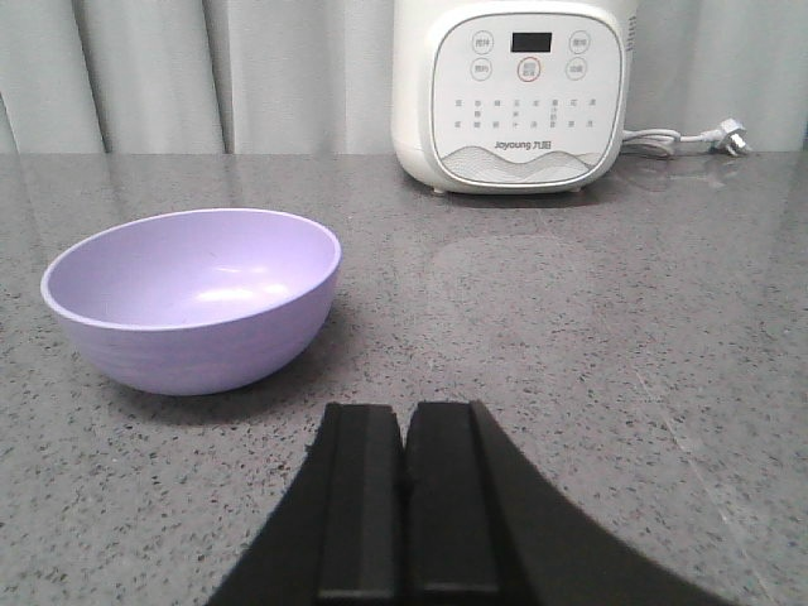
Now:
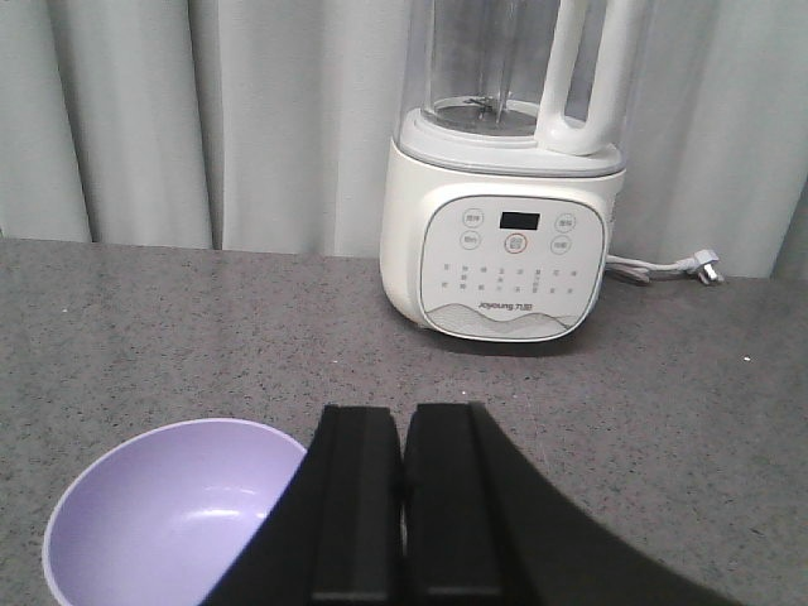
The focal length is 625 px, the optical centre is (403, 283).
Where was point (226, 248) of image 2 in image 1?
[238, 152]
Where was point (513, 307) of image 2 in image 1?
[531, 145]
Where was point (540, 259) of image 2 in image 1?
[556, 87]
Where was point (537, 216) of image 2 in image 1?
[549, 35]
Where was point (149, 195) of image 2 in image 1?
[158, 99]
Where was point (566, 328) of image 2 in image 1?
[588, 168]
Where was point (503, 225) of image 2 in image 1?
[514, 48]
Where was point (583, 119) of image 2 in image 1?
out of view
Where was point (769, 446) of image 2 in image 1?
out of view
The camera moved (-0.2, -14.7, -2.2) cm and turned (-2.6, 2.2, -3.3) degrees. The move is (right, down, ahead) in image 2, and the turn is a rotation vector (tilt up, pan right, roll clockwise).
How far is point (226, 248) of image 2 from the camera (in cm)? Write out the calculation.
Match in image 1: (238, 152)
Lens distortion: small
Corrected for the turn = (238, 152) rotated by (2.6, -2.2, 3.3) degrees = (219, 110)
Disparity in y = 110 - 248 = -138 px
Pixels from centre = 110 - 283 = -173 px
Depth = (focal length * move down - pixels from centre * move ahead) / disparity = (625 * (-14.7) - (-173) * (-2.2)) / (-138) = (-9187.5 - 380.6) / (-138) = -9568.1 / (-138) = 69.3 cm
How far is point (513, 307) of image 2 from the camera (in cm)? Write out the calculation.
Match in image 1: (531, 145)
Lens distortion: small
Corrected for the turn = (531, 145) rotated by (2.6, -2.2, 3.3) degrees = (516, 123)
Disparity in y = 123 - 307 = -184 px
Pixels from centre = 123 - 283 = -160 px
Depth = (focal length * move down - pixels from centre * move ahead) / disparity = (625 * (-14.7) - (-160) * (-2.2)) / (-184) = (-9187.5 - 352) / (-184) = -9539.5 / (-184) = 51.8 cm
